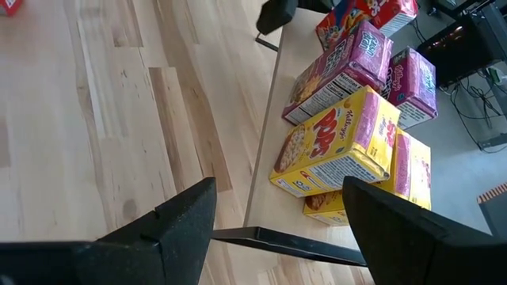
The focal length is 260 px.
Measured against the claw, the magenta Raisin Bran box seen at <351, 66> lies right.
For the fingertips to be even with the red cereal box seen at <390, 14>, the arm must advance twenty-four centimetres.
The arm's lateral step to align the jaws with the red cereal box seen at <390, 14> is fifteen centimetres to the right.
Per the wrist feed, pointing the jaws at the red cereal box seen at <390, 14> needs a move up.
